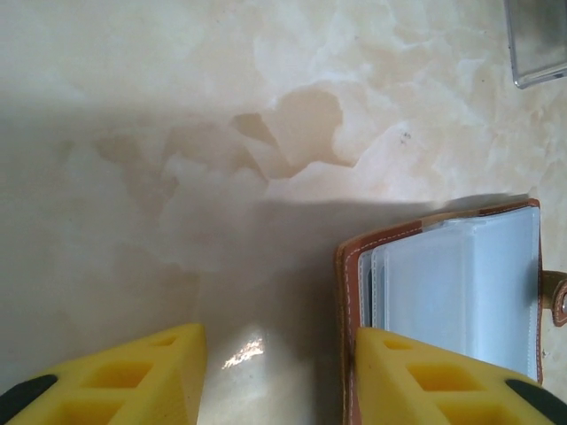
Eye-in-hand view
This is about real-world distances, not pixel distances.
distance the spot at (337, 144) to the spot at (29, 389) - 10.1cm
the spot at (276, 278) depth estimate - 10.8cm
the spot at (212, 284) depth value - 9.7cm
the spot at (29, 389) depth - 6.0cm
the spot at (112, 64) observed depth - 8.2cm
